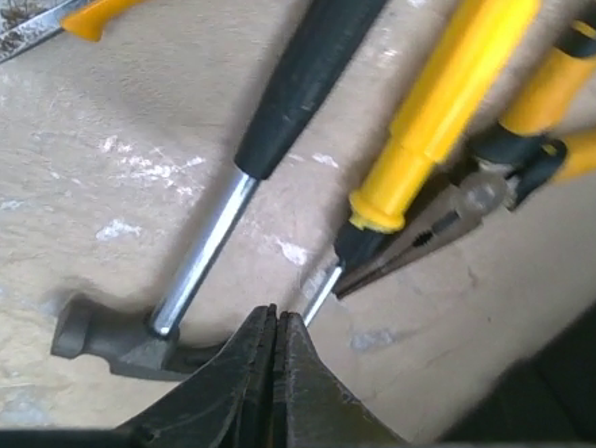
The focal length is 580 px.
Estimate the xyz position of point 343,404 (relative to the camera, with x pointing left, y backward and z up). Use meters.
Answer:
(-0.007, -0.086, -0.027)

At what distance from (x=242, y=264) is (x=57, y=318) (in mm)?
66

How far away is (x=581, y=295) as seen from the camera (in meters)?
0.24

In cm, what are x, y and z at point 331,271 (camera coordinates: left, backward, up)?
(-1.2, -20.4, -1.7)

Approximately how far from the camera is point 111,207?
0.18 m

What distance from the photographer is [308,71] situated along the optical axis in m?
0.15

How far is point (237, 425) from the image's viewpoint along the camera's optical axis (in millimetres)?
78

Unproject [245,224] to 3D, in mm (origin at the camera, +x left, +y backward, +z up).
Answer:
(17, -192, 0)

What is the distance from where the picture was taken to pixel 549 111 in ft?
0.57

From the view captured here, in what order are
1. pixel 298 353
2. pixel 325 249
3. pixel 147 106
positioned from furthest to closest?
pixel 325 249
pixel 147 106
pixel 298 353

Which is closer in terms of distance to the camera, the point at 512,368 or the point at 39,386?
the point at 39,386

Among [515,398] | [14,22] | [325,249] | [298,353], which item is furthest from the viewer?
[515,398]

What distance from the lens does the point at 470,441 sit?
0.830 ft

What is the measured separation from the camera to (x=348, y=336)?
22.7cm

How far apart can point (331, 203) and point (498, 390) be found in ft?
0.41

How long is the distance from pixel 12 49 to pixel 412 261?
0.14 meters

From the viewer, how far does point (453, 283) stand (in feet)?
0.73

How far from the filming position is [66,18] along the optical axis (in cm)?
13.5

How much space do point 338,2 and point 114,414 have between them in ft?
0.57

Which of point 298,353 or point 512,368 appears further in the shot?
point 512,368

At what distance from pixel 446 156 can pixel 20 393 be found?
17.1cm

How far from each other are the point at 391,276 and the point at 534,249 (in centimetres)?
5.7

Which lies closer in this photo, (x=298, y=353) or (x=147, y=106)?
(x=298, y=353)
